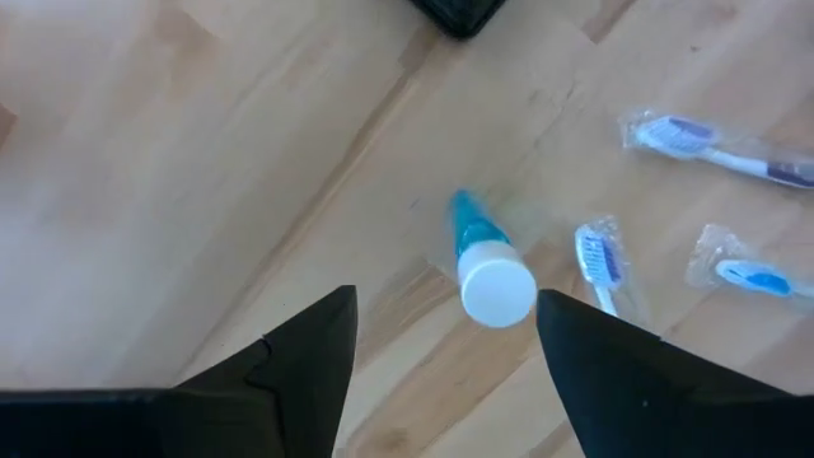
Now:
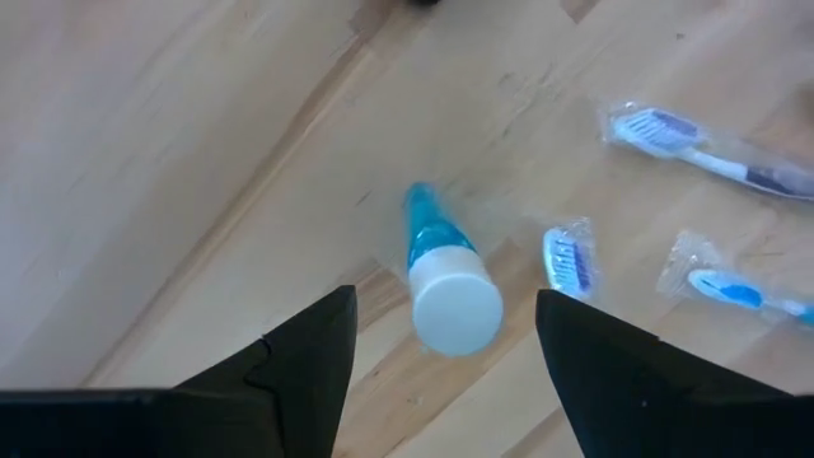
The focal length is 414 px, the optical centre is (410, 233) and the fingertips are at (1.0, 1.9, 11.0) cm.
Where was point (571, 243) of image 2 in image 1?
[600, 238]
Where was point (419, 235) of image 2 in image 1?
[464, 234]
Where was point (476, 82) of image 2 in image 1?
[509, 101]
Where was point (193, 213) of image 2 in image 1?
[271, 221]
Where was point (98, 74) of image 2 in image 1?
[194, 110]
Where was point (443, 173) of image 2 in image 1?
[483, 181]
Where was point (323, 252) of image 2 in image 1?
[380, 252]
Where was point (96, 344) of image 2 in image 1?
[192, 334]
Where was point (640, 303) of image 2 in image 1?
[669, 292]
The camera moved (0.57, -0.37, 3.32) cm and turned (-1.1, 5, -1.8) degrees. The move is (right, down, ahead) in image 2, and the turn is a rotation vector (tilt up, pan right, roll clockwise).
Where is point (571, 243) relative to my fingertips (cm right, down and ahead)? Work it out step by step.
Same point in image 1: (600, 238)
Lens distortion: small
With the camera's turn undone = (600, 238) rotated by (1.1, -5, 1.8) degrees = (558, 235)
Shift in x = 558 - 571 = -13 px
Pixels from centre = 558 - 410 = 148 px
Depth = (focal length * move right - pixels from centre * move ahead) / shift = (414 * 0.57 - 148 * 3.32) / (-13) = (235.98 - 491.36) / (-13) = -255.38 / (-13) = 19.6 cm
Right of the camera = (x - centre x) * depth / focal length = (571 - 410) * 19.6 / 414 = 7.6 cm
Down from the camera = (y - centre y) * depth / focal length = (243 - 233) * 19.6 / 414 = 0.5 cm
Offset = (right, down, depth) - fingertips = (7.6, 0.5, 19.6) - (1.0, 1.9, 11.0) = (6.6, -1.4, 8.6) cm
Between the fingers? no
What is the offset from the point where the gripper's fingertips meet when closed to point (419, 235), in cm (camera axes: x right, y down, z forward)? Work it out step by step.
Same point in image 1: (464, 234)
Lens distortion: small
With the camera's turn undone = (464, 234) rotated by (1.1, -5, 1.8) degrees = (428, 227)
Shift in x = 428 - 419 = 9 px, too small to triangulate
Depth by eye ≈ 14.8 cm
Right of the camera = (x - centre x) * depth / focal length = (419 - 410) * 14.8 / 414 = 0.3 cm
Down from the camera = (y - centre y) * depth / focal length = (235 - 233) * 14.8 / 414 = 0.1 cm
Offset = (right, down, depth) - fingertips = (0.3, 0.1, 14.8) - (1.0, 1.9, 11.0) = (-0.7, -1.8, 3.8) cm
Between the fingers? no
